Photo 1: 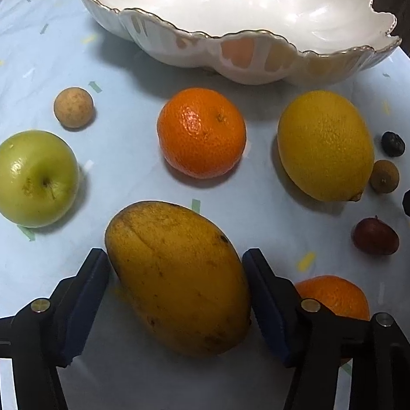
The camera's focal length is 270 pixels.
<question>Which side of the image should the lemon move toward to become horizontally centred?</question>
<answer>left</answer>
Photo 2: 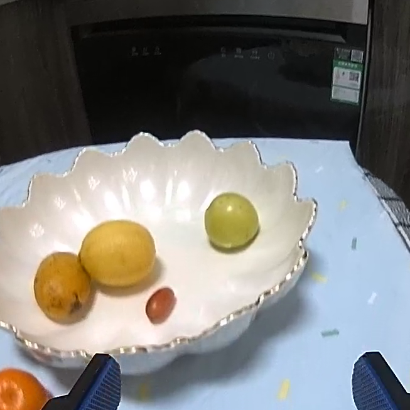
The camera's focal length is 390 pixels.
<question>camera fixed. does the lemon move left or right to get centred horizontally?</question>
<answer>right</answer>
